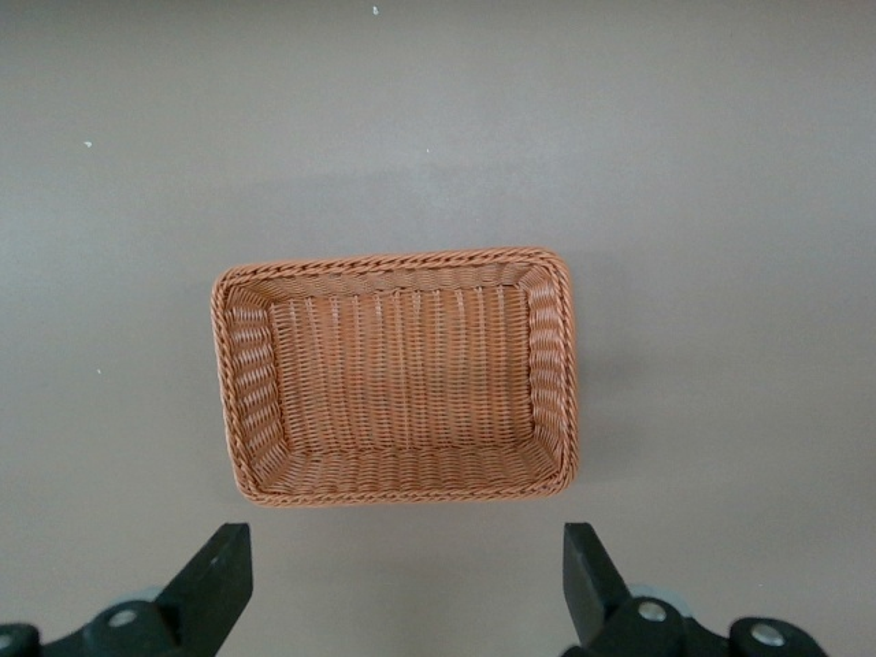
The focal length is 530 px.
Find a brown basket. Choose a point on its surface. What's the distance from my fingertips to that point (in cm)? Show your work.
Where the fingertips would meet: at (409, 535), depth ≈ 16.4 cm
Brown basket: at (385, 377), depth ≈ 56.7 cm
Forward = object depth - fingertip depth = 56.7 - 16.4 = 40.3 cm
Right of the fingertips ≈ -5.0 cm
Down from the fingertips ≈ -1.7 cm
Distance = sqrt(forward^2 + right^2 + down^2) = sqrt(40.3^2 + (-5.0)^2 + (-1.7)^2) = 40.6 cm
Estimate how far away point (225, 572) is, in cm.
13.2
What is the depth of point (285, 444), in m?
0.583
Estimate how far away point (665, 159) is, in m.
0.531
